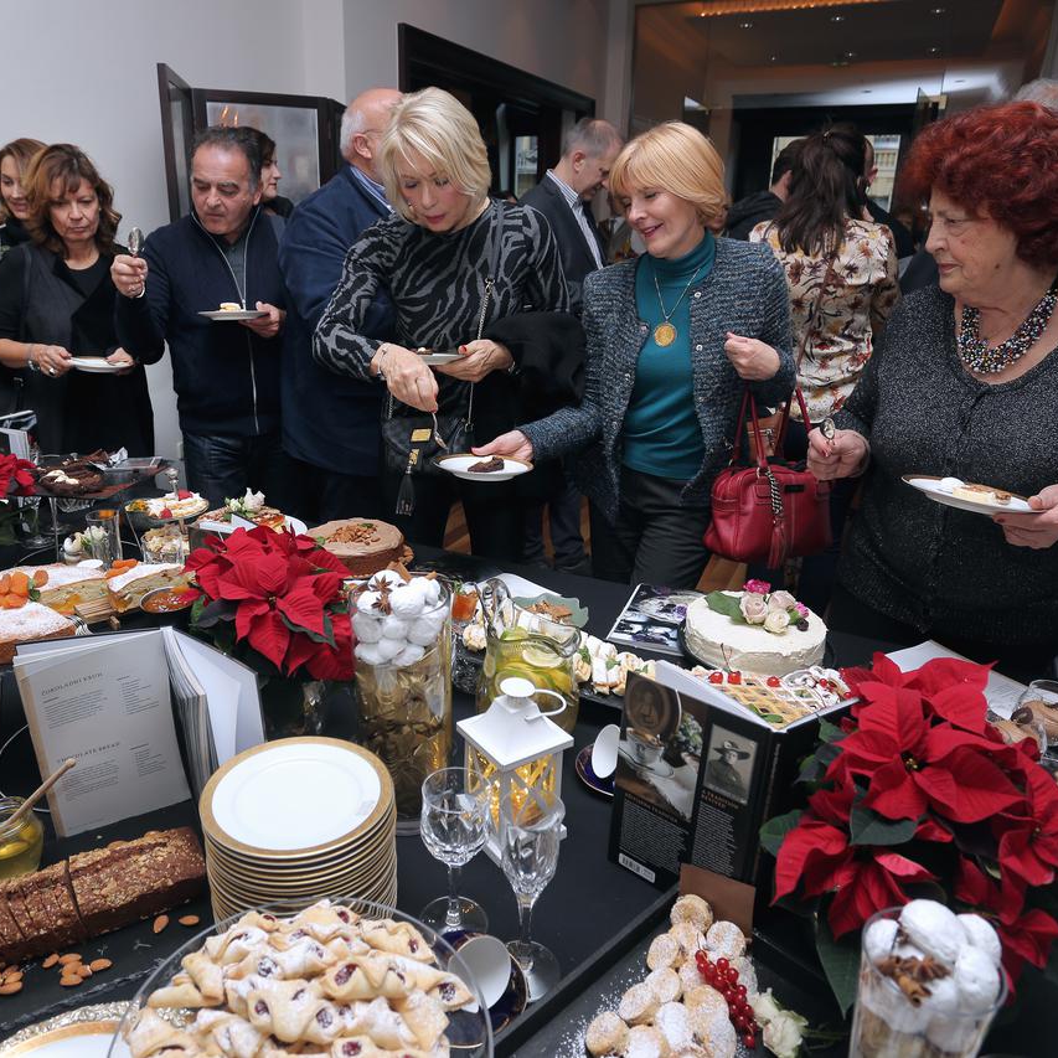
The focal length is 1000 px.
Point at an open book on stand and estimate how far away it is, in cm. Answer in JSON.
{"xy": [133, 720], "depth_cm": 122.6}
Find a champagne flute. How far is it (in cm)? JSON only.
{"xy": [531, 875], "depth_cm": 102.3}
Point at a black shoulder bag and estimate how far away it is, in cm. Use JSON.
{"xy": [443, 426], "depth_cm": 211.2}
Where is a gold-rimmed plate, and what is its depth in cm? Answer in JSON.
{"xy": [287, 803], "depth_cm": 106.4}
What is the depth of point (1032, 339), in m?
1.616
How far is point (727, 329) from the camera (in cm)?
199.7
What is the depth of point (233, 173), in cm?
271.5
